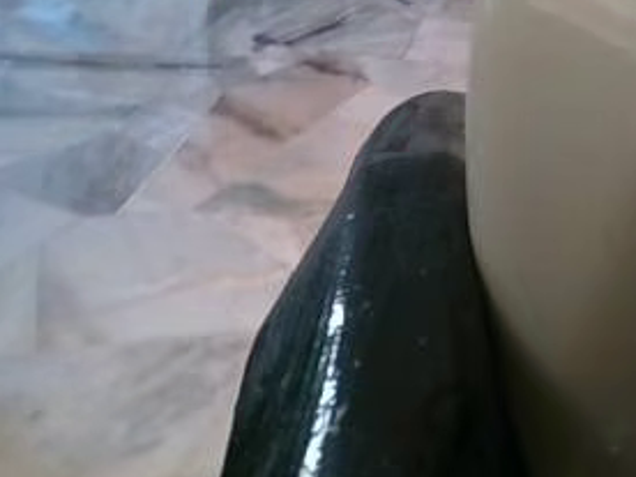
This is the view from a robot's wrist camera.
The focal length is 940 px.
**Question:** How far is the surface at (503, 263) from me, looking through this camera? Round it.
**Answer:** 0.06 m

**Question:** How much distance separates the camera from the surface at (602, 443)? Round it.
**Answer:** 0.06 m

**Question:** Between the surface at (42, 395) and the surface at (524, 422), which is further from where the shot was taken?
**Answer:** The surface at (42, 395)

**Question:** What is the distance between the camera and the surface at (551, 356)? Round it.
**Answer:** 0.06 m

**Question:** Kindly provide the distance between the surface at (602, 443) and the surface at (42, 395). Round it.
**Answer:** 1.17 m

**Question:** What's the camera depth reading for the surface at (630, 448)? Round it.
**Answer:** 0.06 m

